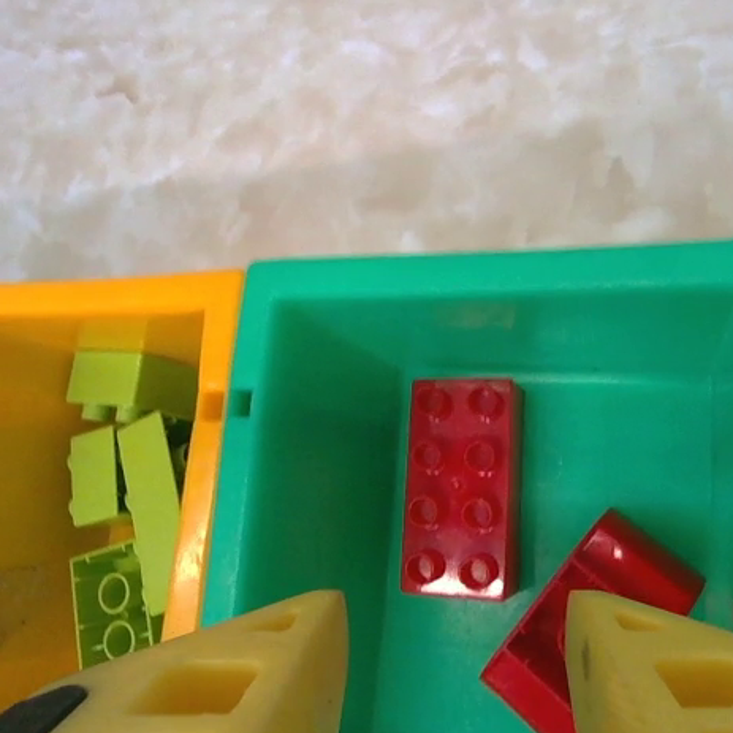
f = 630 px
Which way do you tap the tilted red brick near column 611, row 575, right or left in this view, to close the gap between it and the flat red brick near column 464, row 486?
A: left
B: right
A
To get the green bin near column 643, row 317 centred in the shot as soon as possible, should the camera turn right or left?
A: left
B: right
B
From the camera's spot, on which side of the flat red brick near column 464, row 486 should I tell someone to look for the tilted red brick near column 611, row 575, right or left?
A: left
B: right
B
